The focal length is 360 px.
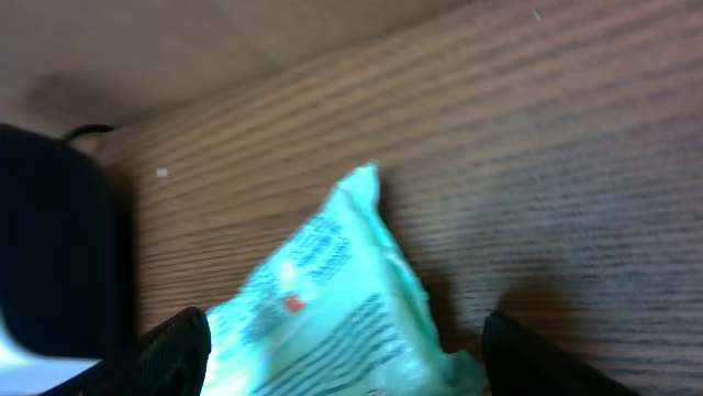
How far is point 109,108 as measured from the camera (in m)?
0.210

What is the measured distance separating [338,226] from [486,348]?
0.053 metres

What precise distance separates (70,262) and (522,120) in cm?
20.0

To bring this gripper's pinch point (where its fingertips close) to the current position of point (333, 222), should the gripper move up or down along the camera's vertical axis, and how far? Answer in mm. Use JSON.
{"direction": "up", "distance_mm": 26}

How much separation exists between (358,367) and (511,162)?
8.5cm

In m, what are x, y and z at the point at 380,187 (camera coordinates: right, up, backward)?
(0.013, 0.003, -0.142)

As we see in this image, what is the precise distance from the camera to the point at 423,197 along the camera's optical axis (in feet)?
0.441

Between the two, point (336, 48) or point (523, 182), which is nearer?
point (523, 182)

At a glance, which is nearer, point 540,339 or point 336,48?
point 540,339

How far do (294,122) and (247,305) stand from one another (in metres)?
0.086

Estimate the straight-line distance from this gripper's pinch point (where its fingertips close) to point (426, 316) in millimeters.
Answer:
21

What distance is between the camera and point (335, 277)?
11.1cm

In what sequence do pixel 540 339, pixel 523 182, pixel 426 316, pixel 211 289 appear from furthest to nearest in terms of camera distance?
pixel 211 289, pixel 523 182, pixel 426 316, pixel 540 339

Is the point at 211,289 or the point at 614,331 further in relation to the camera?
the point at 211,289

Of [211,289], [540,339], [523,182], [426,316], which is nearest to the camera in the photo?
[540,339]

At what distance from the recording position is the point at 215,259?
0.168 metres

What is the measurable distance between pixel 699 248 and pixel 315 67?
15.5 centimetres

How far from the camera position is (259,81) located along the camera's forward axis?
0.608 feet

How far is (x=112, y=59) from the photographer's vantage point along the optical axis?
0.172 meters

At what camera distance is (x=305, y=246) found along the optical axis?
0.118 metres

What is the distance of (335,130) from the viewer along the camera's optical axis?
159 mm

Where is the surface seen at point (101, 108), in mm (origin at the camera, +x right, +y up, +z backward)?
(-147, 52, -210)

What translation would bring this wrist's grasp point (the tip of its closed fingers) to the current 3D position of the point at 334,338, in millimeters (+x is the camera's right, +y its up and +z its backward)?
(-4, -8, -12)

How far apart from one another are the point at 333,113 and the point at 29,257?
14.1 centimetres

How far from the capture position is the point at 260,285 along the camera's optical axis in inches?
4.88

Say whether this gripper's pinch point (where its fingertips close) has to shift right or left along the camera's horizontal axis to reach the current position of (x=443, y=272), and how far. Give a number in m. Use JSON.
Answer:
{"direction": "right", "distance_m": 0.033}

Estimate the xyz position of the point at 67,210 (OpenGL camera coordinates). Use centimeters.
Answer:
(-13.4, -0.7, -16.9)
